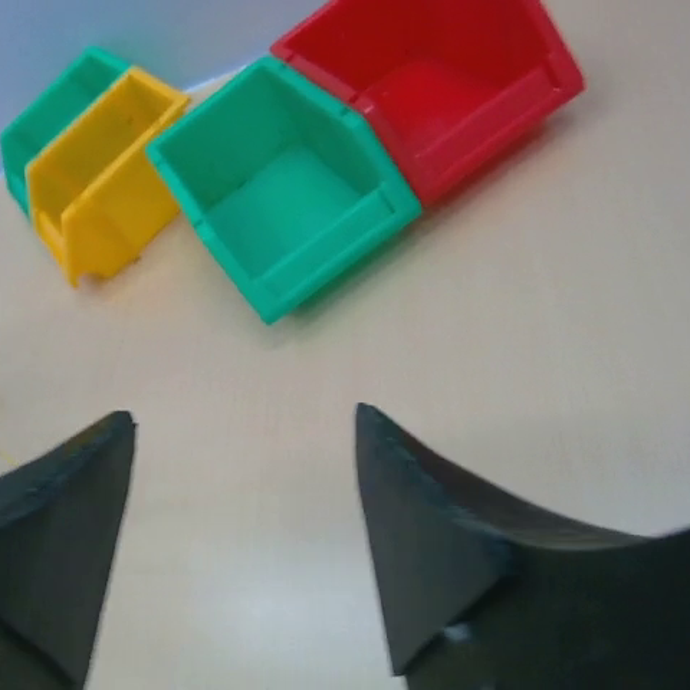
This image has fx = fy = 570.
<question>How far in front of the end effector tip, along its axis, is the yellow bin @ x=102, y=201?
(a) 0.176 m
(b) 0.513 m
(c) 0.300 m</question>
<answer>c</answer>
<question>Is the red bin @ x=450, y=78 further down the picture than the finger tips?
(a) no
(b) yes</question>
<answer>a</answer>
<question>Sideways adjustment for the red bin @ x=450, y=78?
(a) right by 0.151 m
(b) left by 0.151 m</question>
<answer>a</answer>
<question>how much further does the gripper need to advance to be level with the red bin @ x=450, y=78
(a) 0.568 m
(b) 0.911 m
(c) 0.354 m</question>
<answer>c</answer>
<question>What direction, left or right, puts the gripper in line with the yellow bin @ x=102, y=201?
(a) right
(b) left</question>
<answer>b</answer>
